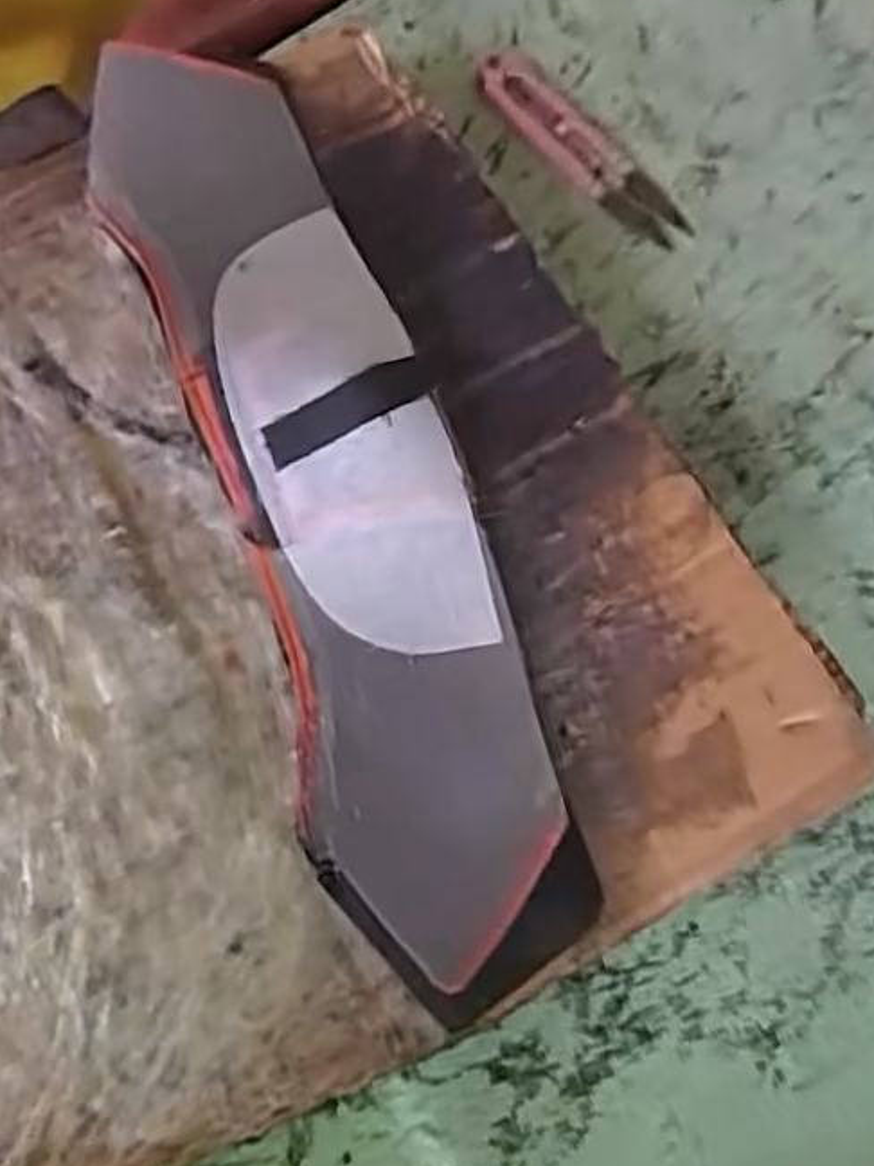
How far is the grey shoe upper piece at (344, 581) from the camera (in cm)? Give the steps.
Endpoints: (159, 50), (474, 1020)
Real size: about 30.8 cm
Size in the image = sqrt((474 - 159)^2 + (1020 - 50)^2) = 1020 px
Focal length: about 1040 px
Distance from the camera = focal length * real size / size in the image = 1040 * 30.8 / 1020 = 31.4 cm
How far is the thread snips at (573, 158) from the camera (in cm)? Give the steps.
Endpoints: (491, 54), (689, 236)
Real size: about 10.2 cm
Size in the image = sqrt((689 - 491)^2 + (236 - 54)^2) = 269 px
Distance from the camera = focal length * real size / size in the image = 1040 * 10.2 / 269 = 39.4 cm
